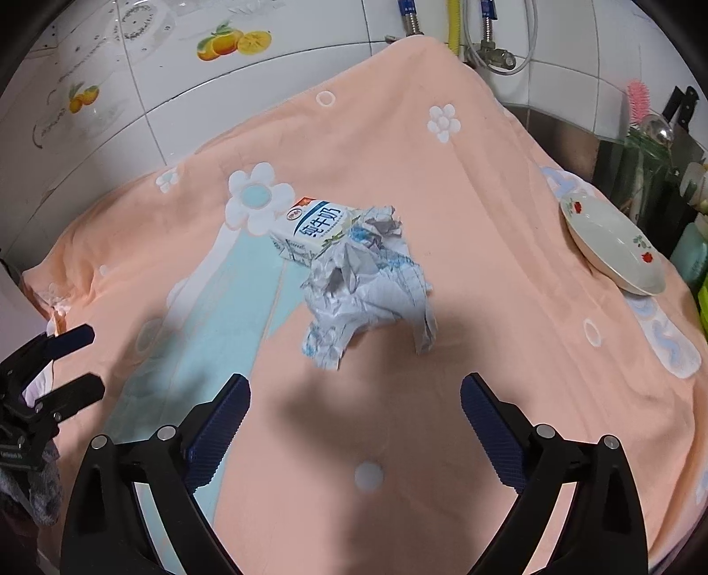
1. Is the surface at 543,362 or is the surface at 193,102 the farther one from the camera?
surface at 193,102
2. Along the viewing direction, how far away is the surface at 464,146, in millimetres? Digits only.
240
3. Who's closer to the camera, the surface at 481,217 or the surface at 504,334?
surface at 504,334
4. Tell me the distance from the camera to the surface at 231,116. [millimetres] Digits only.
279
